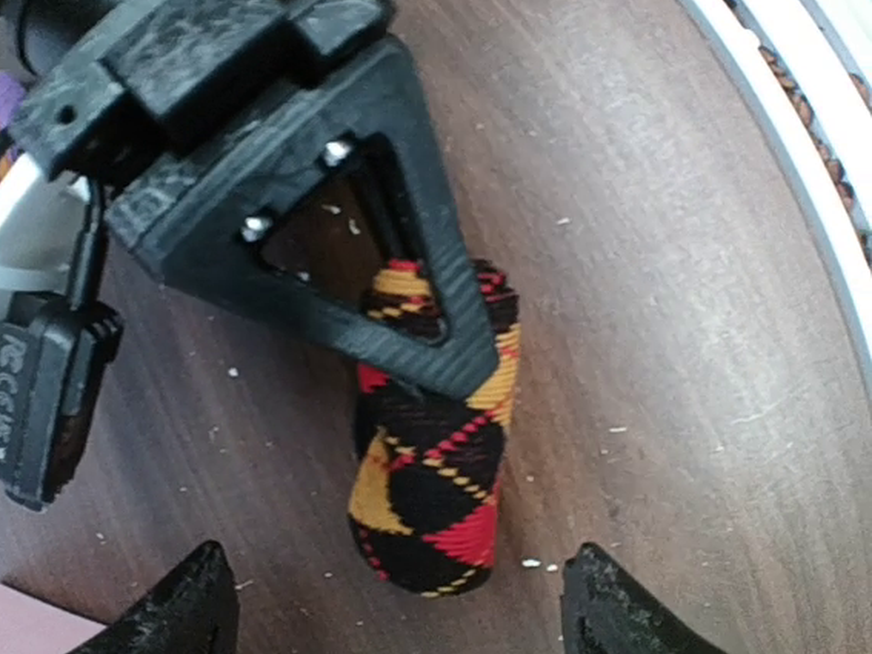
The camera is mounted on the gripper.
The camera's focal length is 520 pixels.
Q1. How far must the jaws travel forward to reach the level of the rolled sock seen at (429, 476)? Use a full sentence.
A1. Ignoring sideways offset, the rolled sock seen at (429, 476) is ahead of the fingertips along the tool axis by 28 mm.

